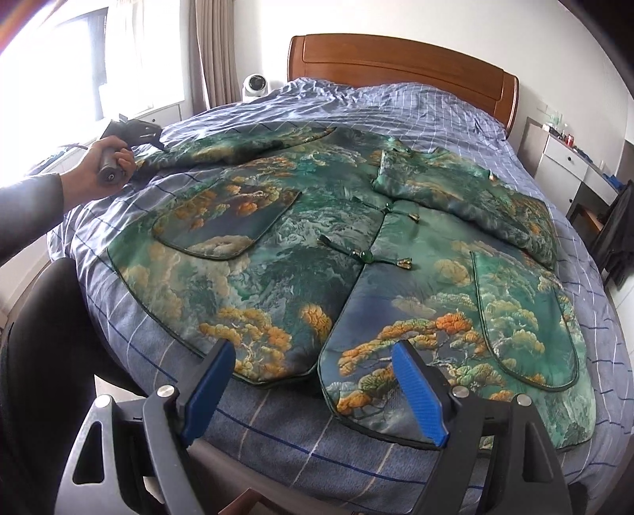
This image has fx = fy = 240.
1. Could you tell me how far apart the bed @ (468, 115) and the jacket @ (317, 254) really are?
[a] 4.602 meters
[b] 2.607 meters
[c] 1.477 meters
c
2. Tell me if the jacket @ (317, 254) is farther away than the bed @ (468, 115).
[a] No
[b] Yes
a
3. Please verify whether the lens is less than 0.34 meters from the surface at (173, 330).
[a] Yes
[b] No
a
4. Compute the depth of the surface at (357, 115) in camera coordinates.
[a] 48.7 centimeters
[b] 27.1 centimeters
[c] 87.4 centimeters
c
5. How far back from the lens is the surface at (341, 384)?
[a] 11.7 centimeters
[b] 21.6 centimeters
a
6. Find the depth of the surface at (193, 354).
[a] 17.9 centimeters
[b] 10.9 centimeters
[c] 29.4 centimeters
a
